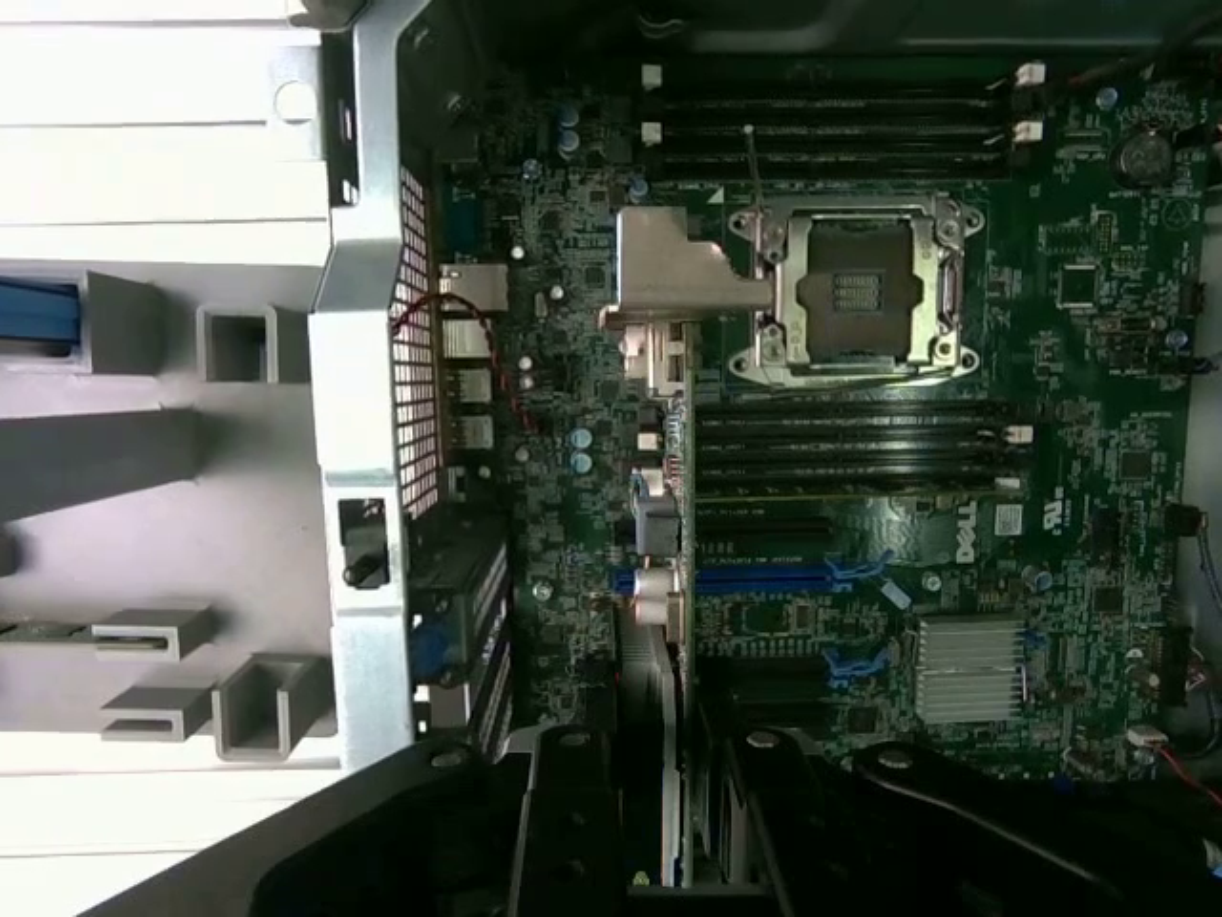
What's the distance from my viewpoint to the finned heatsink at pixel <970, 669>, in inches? 12.4 in
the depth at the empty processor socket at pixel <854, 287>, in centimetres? 29.9 cm
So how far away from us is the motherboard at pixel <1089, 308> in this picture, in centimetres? 30.4 cm
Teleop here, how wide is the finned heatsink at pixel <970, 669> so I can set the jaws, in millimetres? 44 mm
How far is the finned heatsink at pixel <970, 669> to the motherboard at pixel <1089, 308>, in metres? 0.157 m
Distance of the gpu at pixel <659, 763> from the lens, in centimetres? 13.3 cm
